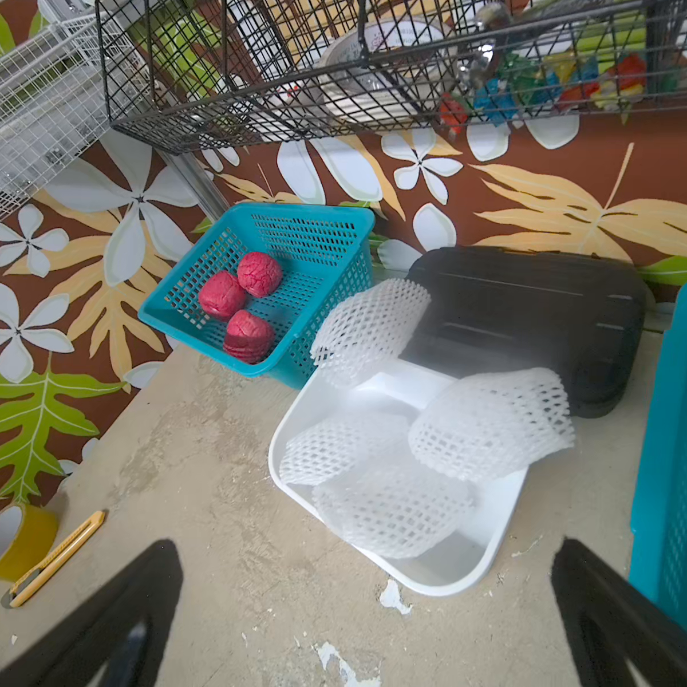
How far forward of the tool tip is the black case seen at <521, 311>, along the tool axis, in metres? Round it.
0.29 metres
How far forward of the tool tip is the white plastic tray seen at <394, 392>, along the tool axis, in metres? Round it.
0.32 metres
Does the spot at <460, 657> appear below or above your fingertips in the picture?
below
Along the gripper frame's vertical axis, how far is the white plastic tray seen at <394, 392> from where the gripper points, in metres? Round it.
down by 0.16 metres
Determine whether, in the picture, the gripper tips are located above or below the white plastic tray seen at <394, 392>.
below
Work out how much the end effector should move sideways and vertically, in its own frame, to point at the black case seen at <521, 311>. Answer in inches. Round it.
right by 6 inches / down by 2 inches
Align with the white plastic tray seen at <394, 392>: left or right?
right
